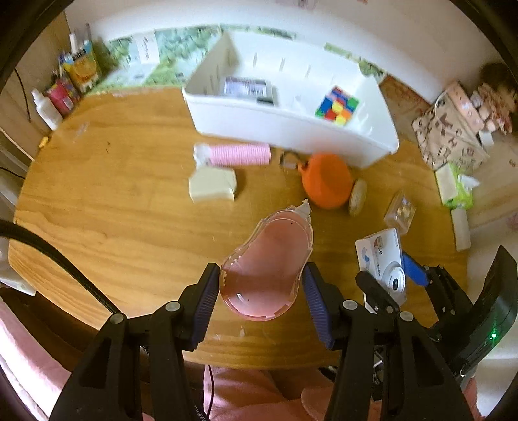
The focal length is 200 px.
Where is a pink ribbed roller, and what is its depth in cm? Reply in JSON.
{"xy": [240, 154], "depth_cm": 25.0}
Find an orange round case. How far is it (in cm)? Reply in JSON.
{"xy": [327, 180], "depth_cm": 23.1}
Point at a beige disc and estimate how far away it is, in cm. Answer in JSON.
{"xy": [358, 198], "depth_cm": 24.0}
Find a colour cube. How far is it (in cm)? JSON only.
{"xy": [338, 105], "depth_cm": 27.0}
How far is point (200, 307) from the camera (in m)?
0.076
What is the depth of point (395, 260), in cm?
15.8
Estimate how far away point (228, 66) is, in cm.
32.8
